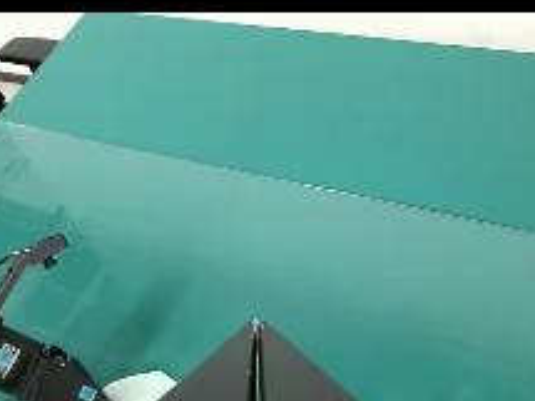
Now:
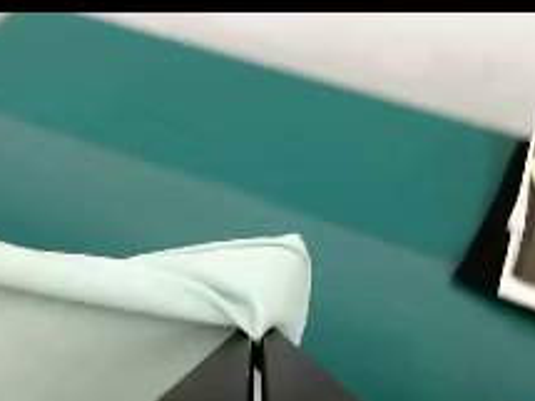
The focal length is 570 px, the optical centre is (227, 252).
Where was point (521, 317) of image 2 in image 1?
out of view
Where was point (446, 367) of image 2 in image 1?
out of view
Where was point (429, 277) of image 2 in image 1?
out of view
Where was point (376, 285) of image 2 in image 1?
[500, 290]
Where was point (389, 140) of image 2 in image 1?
[509, 113]
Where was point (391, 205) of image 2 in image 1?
[516, 191]
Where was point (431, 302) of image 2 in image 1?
out of view
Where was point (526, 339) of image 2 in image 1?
out of view
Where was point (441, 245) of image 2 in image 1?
out of view
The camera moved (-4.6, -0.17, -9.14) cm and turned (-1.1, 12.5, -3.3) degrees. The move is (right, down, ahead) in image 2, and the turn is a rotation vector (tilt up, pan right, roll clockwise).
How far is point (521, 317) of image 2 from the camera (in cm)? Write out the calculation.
Same point in image 1: out of view, so can't triangulate
Estimated depth ≈ 69.2 cm
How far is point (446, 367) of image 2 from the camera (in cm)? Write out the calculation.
Same point in image 1: out of view, so can't triangulate
Estimated depth ≈ 65.8 cm
